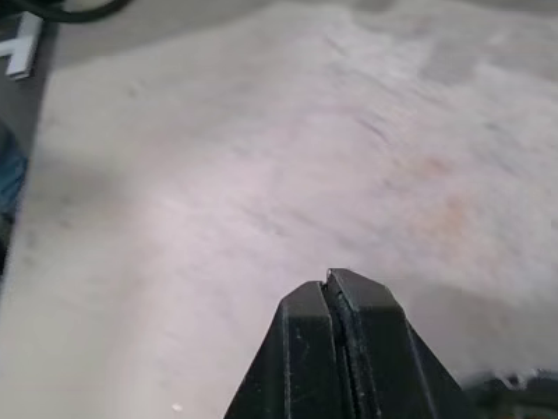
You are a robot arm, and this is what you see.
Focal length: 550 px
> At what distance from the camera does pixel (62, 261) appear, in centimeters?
Approx. 19.2 cm
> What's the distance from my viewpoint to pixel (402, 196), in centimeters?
Approx. 17.2 cm
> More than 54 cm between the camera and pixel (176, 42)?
No
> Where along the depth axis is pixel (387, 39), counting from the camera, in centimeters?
Approx. 21.4 cm
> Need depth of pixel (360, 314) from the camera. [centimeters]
Approx. 7.5 cm
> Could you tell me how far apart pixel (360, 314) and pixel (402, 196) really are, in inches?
Approx. 4.0 in
